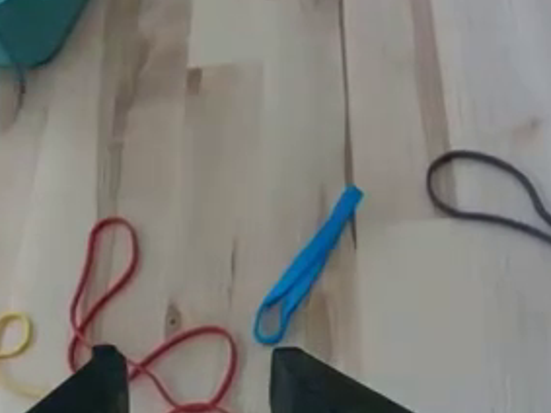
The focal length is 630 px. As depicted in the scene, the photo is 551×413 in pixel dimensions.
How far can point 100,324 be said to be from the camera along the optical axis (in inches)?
11.64

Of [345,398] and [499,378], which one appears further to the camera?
[499,378]

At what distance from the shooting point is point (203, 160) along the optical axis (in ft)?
1.10

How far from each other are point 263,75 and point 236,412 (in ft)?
0.60

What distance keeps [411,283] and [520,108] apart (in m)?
0.10

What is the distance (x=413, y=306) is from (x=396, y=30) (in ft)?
0.51

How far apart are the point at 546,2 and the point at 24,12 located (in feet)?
0.90

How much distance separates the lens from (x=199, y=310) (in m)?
0.29

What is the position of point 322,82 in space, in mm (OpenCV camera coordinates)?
(22, -64, 347)

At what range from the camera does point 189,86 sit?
1.191ft

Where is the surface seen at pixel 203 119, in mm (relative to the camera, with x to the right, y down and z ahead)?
(-40, -47, 349)

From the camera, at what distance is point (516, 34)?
1.124ft

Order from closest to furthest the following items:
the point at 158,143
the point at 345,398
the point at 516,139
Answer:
1. the point at 345,398
2. the point at 516,139
3. the point at 158,143

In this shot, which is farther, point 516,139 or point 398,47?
point 398,47

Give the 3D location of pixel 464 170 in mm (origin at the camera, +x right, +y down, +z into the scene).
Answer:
(82, -15, 308)

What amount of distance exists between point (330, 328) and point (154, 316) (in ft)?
0.27

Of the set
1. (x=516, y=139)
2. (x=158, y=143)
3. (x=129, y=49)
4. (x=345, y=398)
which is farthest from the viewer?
(x=129, y=49)

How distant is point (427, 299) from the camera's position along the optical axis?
0.28 meters

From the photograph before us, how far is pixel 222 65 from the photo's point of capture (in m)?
0.37

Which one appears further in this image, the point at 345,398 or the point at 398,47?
the point at 398,47

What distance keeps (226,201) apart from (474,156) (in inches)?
4.47

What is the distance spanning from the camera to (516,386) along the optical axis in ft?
0.84

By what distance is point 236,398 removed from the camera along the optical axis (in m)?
0.27
